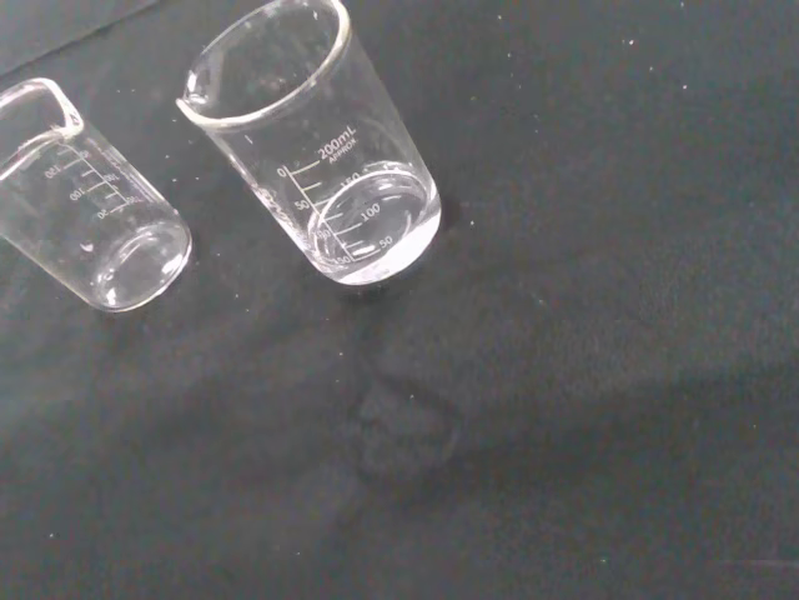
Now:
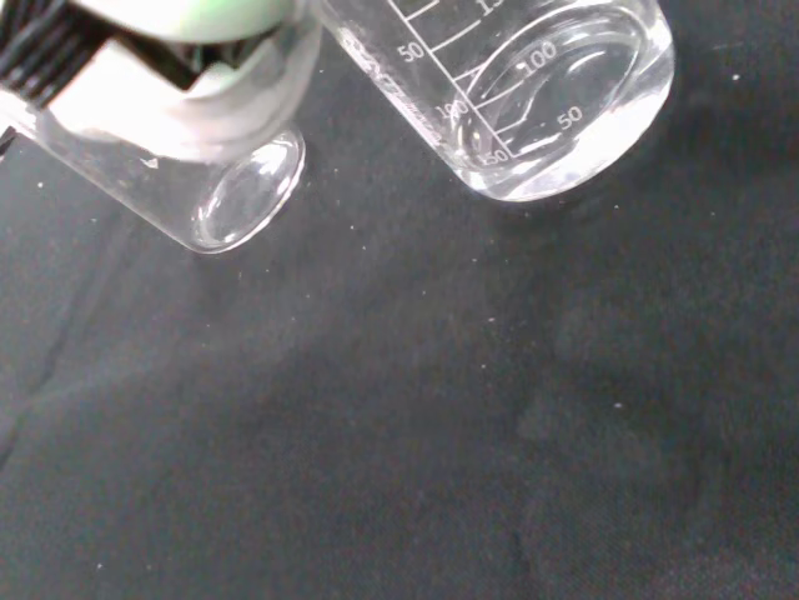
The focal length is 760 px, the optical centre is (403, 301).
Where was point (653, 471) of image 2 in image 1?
[430, 428]
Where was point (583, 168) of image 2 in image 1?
[391, 267]
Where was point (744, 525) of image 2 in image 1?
[471, 448]
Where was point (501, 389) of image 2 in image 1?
[347, 393]
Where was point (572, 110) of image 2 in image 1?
[386, 236]
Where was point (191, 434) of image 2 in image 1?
[118, 440]
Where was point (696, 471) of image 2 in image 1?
[449, 426]
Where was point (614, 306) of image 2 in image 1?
[410, 346]
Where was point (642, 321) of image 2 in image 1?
[424, 353]
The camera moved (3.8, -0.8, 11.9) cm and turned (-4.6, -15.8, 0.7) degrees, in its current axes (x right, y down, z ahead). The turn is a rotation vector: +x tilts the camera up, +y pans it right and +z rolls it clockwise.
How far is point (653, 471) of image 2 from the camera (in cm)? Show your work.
Match in image 1: (430, 428)
Lens distortion: small
With the camera's turn undone = (430, 428) rotated by (4.6, 15.8, -0.7) degrees = (647, 369)
Parallax in y = 369 − 471 = -102 px
Pixels from centre = 369 − 301 = 68 px
Depth = (focal length × move down − pixels from centre × move ahead) ÷ parallax = (760 × (-0.8) − 68 × 11.9) ÷ (-102) = (-608 − 809.2) ÷ (-102) = -1417.2 ÷ (-102) = 13.9 cm
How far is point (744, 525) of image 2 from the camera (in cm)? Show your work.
Match in image 1: (471, 448)
Lens distortion: small
With the camera's turn undone = (471, 448) rotated by (4.6, 15.8, -0.7) degrees = (693, 391)
Parallax in y = 391 − 525 = -134 px
Pixels from centre = 391 − 301 = 90 px
Depth = (focal length × move down − pixels from centre × move ahead) ÷ parallax = (760 × (-0.8) − 90 × 11.9) ÷ (-134) = (-608 − 1071) ÷ (-134) = -1679 ÷ (-134) = 12.5 cm
